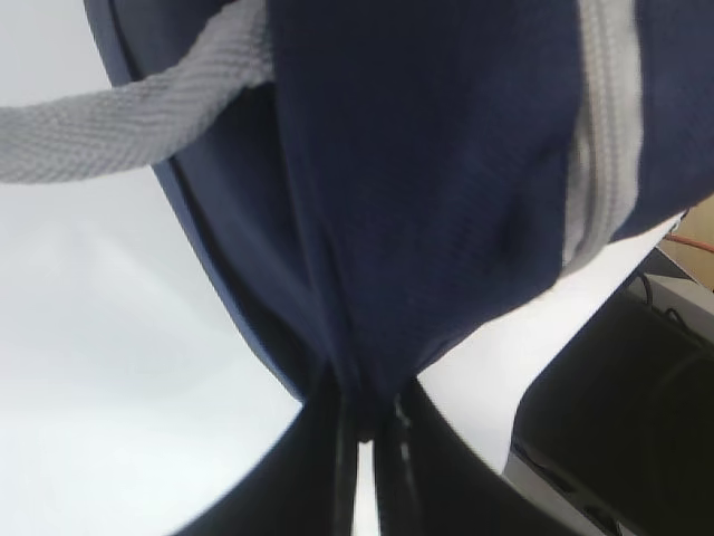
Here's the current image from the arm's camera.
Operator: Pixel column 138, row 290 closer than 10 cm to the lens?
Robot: No
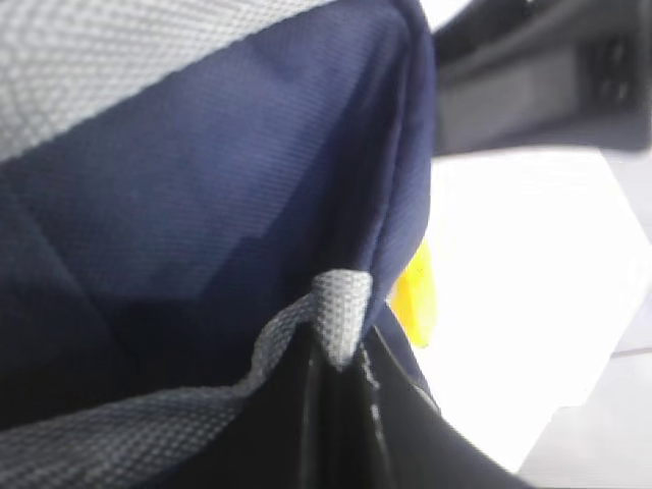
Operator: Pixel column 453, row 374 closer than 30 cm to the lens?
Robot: No
